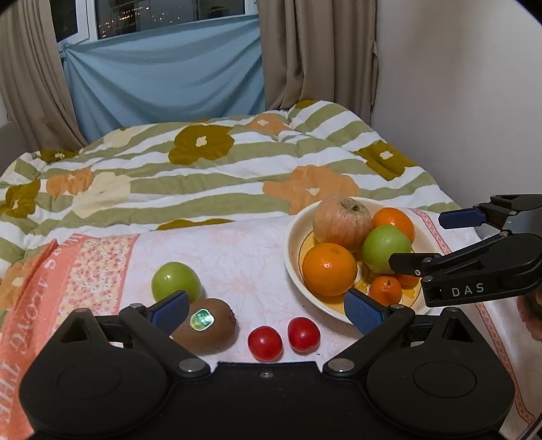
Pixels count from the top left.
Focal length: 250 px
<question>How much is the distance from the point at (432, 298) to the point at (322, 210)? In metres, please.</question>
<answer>Around 0.171m, point to point.</answer>
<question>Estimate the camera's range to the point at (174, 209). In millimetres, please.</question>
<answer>677mm from the camera.</answer>
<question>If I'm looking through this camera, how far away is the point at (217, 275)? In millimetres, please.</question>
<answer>Its depth is about 294mm.</answer>
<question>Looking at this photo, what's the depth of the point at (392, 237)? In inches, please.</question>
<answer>9.3in.</answer>
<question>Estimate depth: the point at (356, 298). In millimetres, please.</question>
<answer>About 132mm.</answer>
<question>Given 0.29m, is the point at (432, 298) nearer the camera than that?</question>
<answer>yes</answer>
